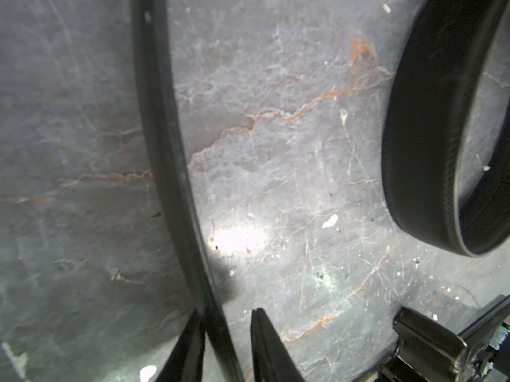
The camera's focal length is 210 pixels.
How much must you move, and which ways, to put your fingers on the outer strap at (455, 25)?
A: 4 inches to the left / 4 inches up / 2 inches forward
B: 4 inches to the left / 4 inches down / 2 inches forward
C: 4 inches to the right / 4 inches down / 2 inches forward
D: 4 inches to the right / 4 inches up / 2 inches forward
-> D
